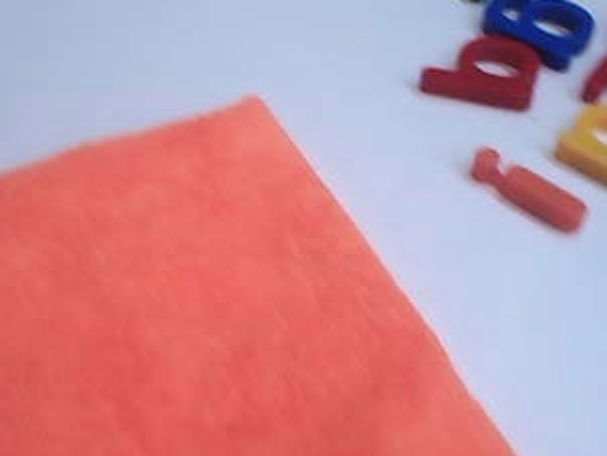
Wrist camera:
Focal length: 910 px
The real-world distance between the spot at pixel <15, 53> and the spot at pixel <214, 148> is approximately 0.091 metres.
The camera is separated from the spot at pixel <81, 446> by 0.179 metres.
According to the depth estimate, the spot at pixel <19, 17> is 0.290 metres from the camera.
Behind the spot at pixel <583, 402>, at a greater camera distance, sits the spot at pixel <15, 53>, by 0.077 metres.
